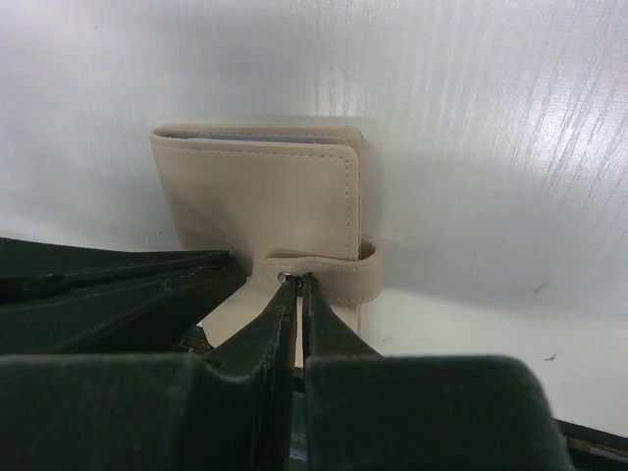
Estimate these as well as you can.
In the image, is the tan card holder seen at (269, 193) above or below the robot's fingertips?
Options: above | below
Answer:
above
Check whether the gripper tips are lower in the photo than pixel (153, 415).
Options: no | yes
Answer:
no
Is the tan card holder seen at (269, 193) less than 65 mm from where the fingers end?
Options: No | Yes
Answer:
Yes
